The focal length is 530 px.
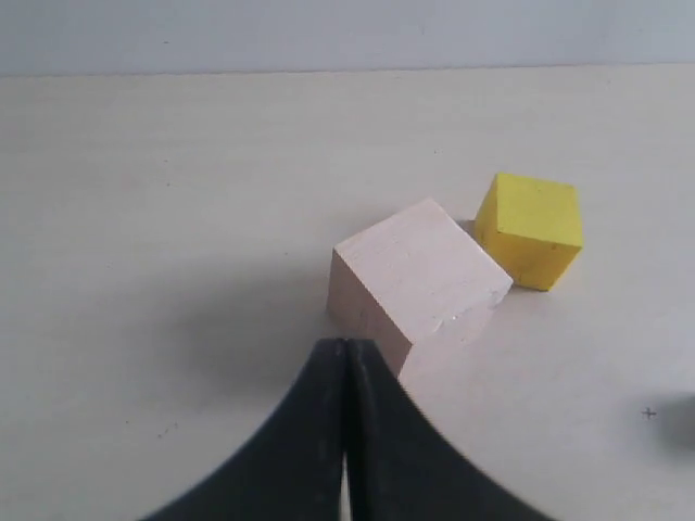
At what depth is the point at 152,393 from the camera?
0.343 metres

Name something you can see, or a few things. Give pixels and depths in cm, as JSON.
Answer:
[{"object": "large cube", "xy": [418, 284], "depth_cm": 31.9}, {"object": "yellow cube", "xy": [529, 228], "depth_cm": 38.1}]

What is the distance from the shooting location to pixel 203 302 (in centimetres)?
38.5

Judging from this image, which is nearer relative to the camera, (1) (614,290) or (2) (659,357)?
(2) (659,357)

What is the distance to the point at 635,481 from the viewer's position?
0.340 m

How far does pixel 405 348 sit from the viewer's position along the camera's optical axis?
0.305 metres

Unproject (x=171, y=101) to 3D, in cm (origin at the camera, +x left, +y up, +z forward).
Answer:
(16.6, 12.8, 51.1)

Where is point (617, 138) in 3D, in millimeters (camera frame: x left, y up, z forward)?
(-272, 98, 541)

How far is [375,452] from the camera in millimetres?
74

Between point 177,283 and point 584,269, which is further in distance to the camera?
point 584,269

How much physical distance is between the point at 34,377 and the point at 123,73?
1.027 ft

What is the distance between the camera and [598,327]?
15.98 inches

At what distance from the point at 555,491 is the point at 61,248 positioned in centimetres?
37.8

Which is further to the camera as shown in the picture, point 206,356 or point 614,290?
point 614,290

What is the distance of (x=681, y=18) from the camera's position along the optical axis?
583 millimetres

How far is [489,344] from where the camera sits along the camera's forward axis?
0.388m

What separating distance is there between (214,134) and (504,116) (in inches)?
11.34

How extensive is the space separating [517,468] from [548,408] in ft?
0.159
